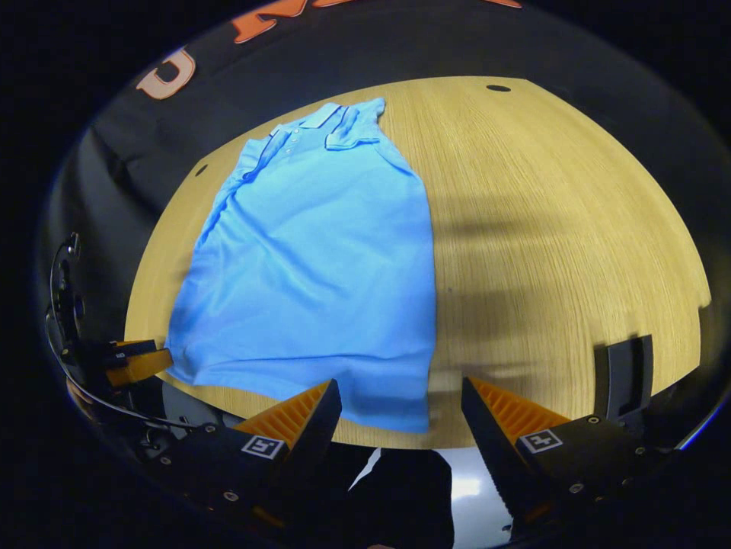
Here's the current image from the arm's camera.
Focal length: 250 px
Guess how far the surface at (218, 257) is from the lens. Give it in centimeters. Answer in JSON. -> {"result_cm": 28.4}
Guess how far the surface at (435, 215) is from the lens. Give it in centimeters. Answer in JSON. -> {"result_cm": 20.6}
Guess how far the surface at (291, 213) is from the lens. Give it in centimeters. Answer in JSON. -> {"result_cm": 27.0}
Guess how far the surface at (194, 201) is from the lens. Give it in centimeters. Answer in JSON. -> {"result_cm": 45.4}
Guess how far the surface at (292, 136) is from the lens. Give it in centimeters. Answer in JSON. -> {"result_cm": 38.8}
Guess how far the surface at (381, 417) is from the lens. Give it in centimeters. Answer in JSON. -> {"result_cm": 14.4}
